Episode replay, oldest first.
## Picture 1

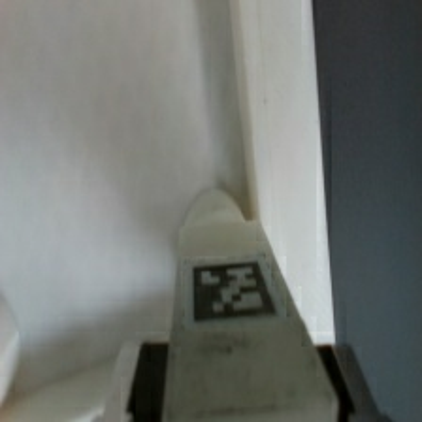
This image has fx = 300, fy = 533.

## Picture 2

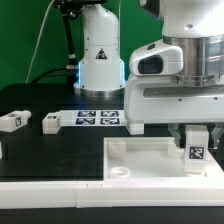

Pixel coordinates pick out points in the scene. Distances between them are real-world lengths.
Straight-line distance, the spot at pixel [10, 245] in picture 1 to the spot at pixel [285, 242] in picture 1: 126 mm.
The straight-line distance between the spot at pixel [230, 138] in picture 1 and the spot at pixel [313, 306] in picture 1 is 57 mm.
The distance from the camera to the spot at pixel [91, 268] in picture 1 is 145 mm.
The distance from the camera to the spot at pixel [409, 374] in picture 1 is 171 mm.
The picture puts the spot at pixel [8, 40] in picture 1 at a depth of 130 mm.
